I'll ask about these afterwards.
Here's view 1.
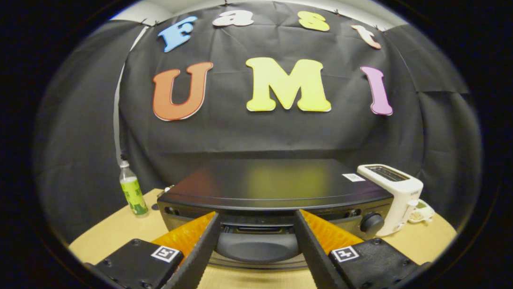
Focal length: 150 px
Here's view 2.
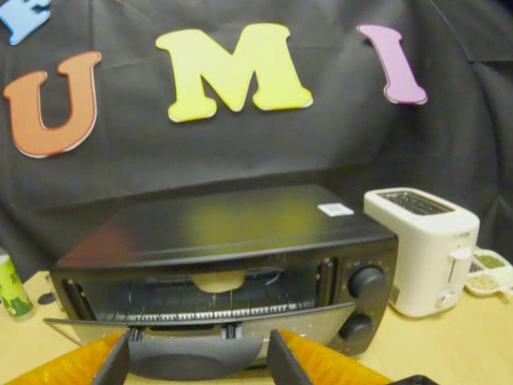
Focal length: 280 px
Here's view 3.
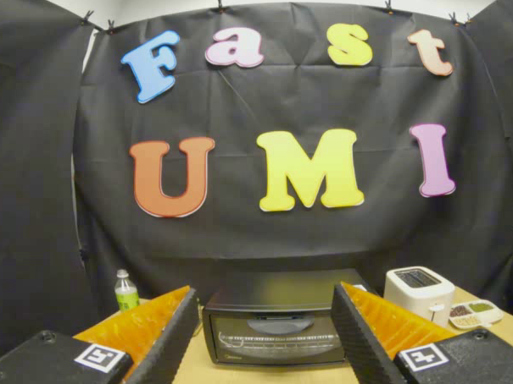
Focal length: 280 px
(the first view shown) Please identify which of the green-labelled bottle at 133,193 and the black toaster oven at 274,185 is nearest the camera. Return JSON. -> {"result": "black toaster oven"}
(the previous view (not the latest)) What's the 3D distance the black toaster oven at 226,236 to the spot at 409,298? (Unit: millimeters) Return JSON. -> {"result_mm": 294}
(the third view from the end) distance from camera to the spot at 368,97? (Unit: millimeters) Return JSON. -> {"result_mm": 548}
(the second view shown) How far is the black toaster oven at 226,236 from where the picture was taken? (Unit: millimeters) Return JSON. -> {"result_mm": 253}
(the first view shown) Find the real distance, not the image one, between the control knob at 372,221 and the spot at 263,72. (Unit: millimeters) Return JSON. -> {"result_mm": 660}
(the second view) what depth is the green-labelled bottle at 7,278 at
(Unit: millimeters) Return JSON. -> {"result_mm": 321}
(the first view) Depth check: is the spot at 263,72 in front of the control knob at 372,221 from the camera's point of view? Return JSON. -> {"result": false}
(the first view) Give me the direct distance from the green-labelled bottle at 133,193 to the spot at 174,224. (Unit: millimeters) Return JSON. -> {"result_mm": 287}
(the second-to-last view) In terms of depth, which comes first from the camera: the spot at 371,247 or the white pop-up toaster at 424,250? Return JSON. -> {"result": "spot at 371,247"}
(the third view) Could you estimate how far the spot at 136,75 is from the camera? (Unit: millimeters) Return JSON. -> {"result_mm": 989}
